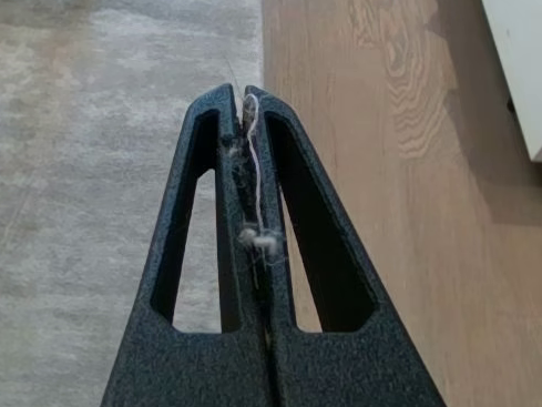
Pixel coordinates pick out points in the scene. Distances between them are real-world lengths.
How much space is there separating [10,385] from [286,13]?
101.1 cm

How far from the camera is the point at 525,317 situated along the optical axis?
132.2 cm

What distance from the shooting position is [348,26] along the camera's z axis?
1662 millimetres

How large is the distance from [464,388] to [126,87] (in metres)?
0.845

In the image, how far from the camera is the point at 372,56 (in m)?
1.620

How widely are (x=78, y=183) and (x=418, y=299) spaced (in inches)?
25.54

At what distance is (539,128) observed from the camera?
4.481ft

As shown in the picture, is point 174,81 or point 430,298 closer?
point 430,298

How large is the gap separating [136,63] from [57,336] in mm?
624

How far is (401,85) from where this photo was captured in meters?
1.583

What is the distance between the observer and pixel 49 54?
4.826 feet

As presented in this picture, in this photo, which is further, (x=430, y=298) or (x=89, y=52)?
(x=89, y=52)

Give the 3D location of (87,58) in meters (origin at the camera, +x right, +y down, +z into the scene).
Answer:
(-0.398, -0.311, 1.484)

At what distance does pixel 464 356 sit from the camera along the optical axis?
126.5 centimetres

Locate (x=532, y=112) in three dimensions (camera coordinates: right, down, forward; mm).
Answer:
(476, -170, 1386)

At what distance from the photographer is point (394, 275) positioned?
1.323m

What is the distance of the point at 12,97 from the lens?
1.398 meters

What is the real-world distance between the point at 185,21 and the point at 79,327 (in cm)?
75.4

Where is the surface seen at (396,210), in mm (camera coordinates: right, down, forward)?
(230, 11, 1403)

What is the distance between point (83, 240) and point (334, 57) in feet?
2.303
